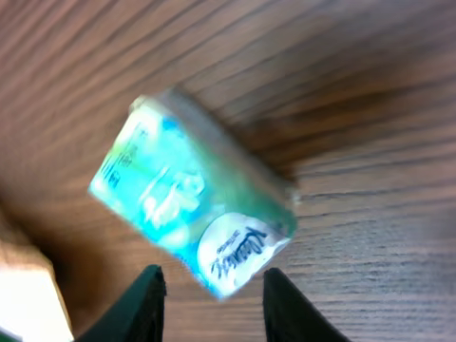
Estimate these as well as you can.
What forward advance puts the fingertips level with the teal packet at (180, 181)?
1.8 centimetres
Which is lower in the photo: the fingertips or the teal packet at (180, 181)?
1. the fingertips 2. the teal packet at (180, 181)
1
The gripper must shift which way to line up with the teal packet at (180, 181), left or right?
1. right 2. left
2
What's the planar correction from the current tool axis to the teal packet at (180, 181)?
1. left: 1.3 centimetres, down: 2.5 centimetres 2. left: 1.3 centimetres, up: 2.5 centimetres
2
